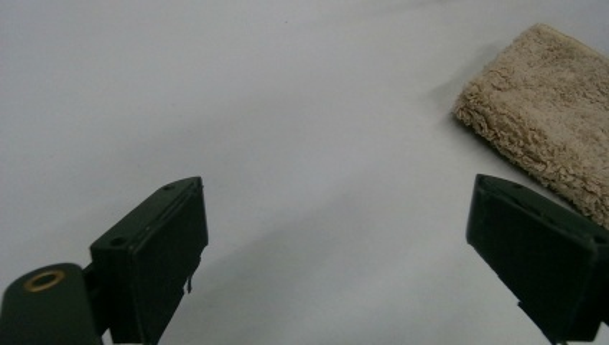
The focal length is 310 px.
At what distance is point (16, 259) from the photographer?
120mm

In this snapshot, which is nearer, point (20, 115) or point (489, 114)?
point (20, 115)

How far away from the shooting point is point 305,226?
0.146 meters

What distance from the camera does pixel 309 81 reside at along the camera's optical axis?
0.200 meters

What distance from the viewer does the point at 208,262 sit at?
130 millimetres

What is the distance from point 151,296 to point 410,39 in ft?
0.821

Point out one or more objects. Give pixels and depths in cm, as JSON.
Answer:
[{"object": "towel", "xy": [545, 122], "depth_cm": 18.1}]

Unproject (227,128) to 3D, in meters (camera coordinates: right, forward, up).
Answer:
(-0.042, 0.170, 0.024)

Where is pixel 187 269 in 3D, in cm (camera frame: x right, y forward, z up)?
(-3.1, 8.3, -2.6)

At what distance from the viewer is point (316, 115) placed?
0.185 metres

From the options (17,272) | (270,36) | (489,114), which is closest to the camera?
(17,272)

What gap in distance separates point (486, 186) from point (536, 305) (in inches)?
1.21

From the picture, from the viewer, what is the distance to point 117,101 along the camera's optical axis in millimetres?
168

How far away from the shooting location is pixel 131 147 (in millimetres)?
154

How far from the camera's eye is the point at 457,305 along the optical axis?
13.7 cm

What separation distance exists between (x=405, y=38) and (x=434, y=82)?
0.166 ft

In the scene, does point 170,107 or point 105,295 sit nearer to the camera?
point 105,295

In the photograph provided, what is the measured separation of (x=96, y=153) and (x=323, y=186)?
112 millimetres
